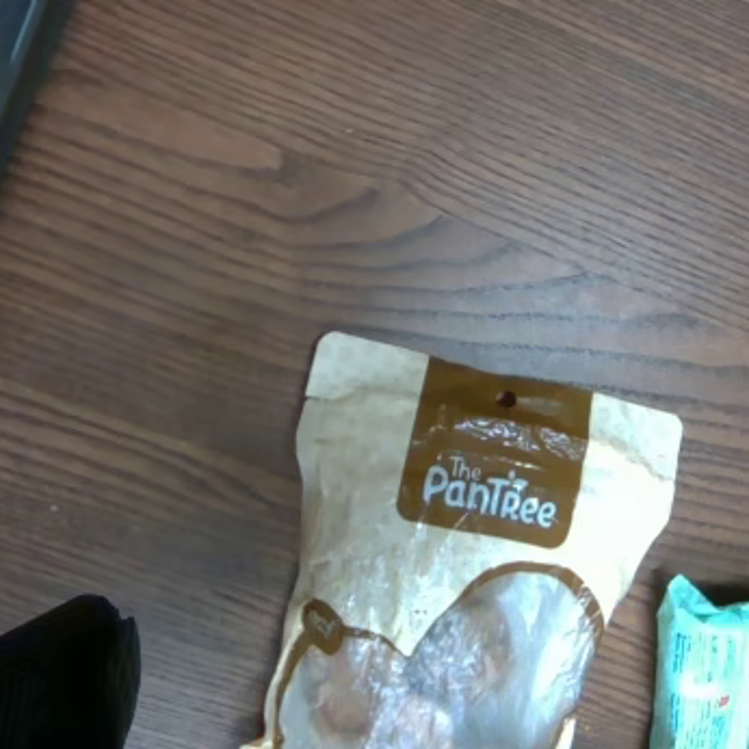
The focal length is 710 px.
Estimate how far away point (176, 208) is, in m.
0.28
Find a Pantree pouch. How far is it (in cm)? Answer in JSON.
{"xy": [490, 479], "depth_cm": 27.0}
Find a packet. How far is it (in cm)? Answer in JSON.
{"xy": [745, 652], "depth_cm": 28.9}
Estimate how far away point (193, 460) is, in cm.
28.4
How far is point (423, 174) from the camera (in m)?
0.29
